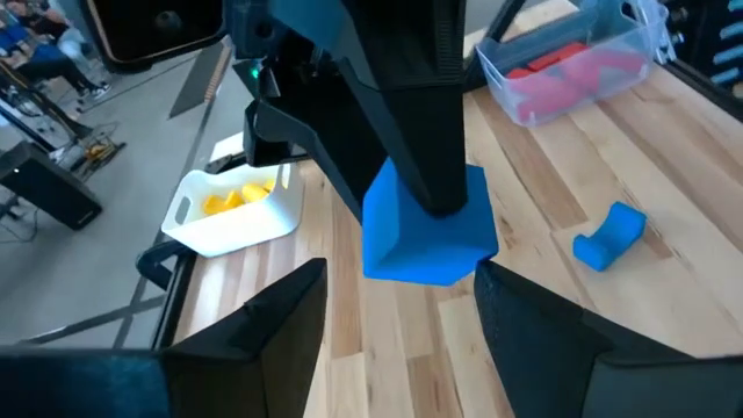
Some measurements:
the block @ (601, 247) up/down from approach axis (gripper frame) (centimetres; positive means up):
-9.0
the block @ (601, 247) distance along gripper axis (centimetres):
21.2
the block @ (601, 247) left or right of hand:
right
